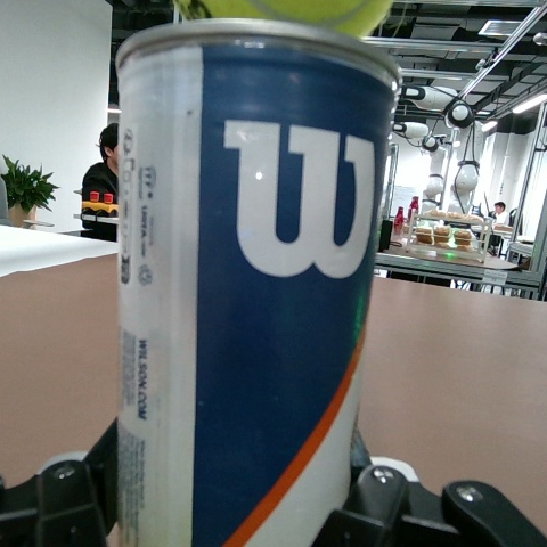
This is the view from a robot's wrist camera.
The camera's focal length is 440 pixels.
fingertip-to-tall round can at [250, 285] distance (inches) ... 4.0
